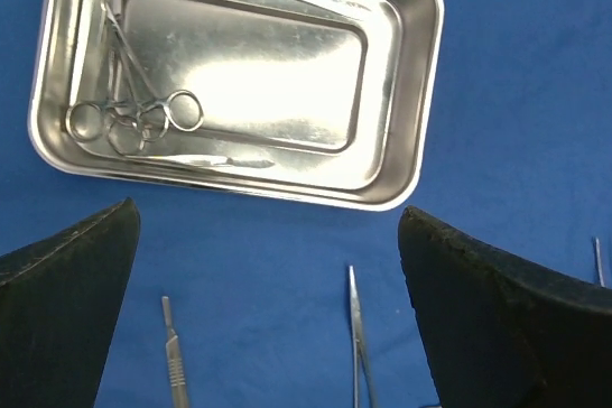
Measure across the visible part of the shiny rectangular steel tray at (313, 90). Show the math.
Physical span ≈ 23.6 cm
Edges: (41, 29), (432, 83)
Span in the image = √((432 − 41)² + (83 − 29)²) = 395 px
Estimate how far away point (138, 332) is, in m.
0.30
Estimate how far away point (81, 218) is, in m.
0.29
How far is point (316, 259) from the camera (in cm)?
31.8
